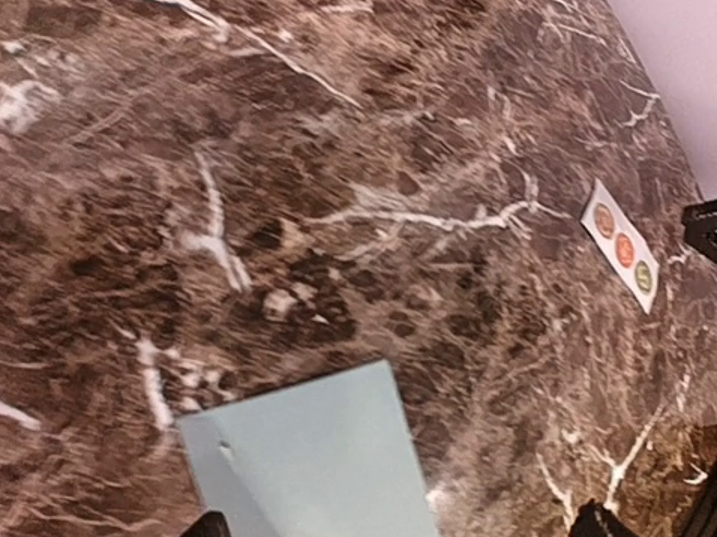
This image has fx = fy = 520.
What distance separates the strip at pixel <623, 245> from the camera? 41.5 centimeters
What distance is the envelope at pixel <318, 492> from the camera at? 22.2 centimeters
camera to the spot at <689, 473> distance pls 39.8 centimeters
